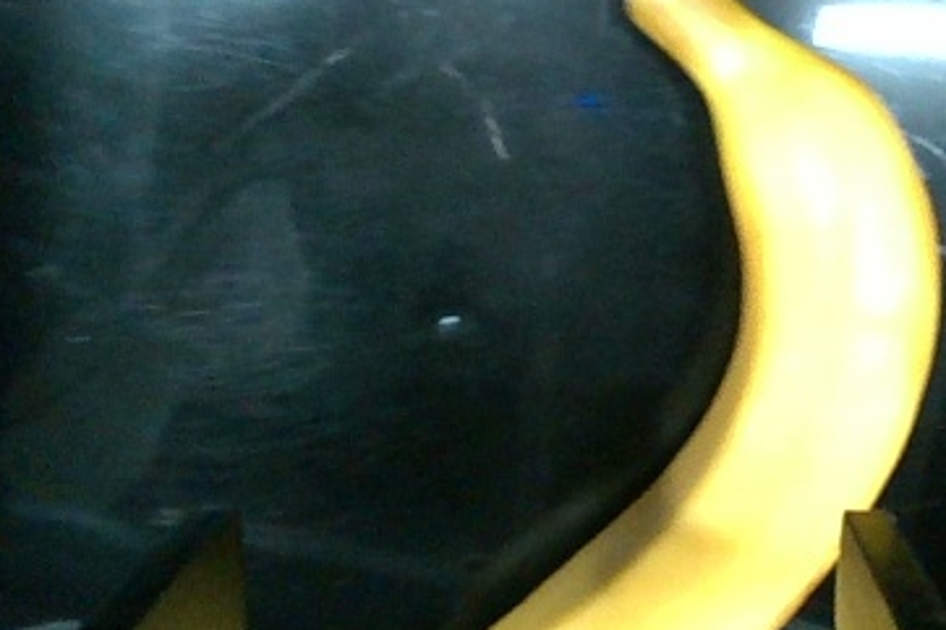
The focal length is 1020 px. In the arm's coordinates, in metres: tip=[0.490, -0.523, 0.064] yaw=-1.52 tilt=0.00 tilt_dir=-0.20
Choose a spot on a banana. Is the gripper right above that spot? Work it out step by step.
Banana: at (806, 333)
Spot straight below the gripper: (559, 432)
Gap right in the image ≈ 0.049 m
Gap up in the image ≈ 0.032 m
Image right, in the arm's axes = (cos(yaw), sin(yaw)) = (cos(-1.52), sin(-1.52)) = (0.051, -0.999)
Image up, in the arm's axes = (-sin(yaw), cos(yaw)) = (0.999, 0.051)
Move = gap right × image right + gap up × image up = 0.049 × (0.051, -0.999) + 0.032 × (0.999, 0.051) = (0.034, -0.047) m
New position = tip + move = (0.490, -0.523) + (0.034, -0.047) = (0.524, -0.570) m
Length of the move = √(0.034² + (-0.047)²) = 0.058 m
Lined up (within 0.02 m)? 0.058 ≥ 0.02, so no
